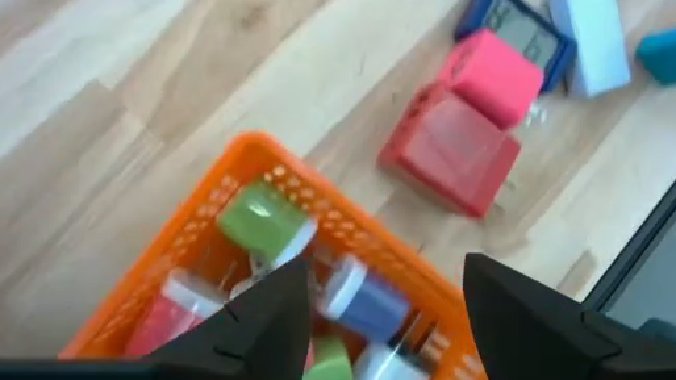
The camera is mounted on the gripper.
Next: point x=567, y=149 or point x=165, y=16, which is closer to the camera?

Point x=165, y=16

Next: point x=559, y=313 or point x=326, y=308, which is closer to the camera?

Point x=559, y=313

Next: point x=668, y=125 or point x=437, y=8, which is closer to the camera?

Point x=437, y=8

